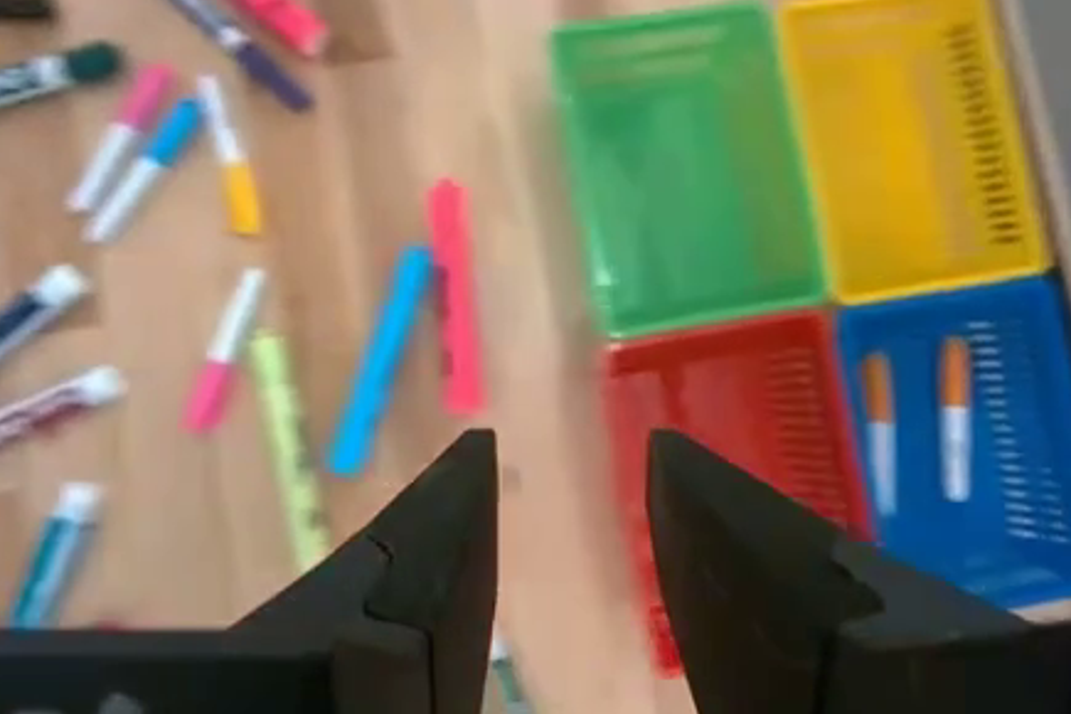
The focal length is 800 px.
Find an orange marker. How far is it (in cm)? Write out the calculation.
Location: (954, 350)
Endpoints: (953, 336), (957, 501)
Size in the image = √((957 - 953)² + (501 - 336)²) = 165 px
True size ≈ 8.9 cm
Distance from the camera = focal length · true size / size in the image = 800 · 8.9 / 165 = 43.2 cm
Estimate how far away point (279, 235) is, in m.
0.416
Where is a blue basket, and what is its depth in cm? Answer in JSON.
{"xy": [1020, 545], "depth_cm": 41.8}
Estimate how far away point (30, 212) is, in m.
0.406
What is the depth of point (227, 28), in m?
0.417
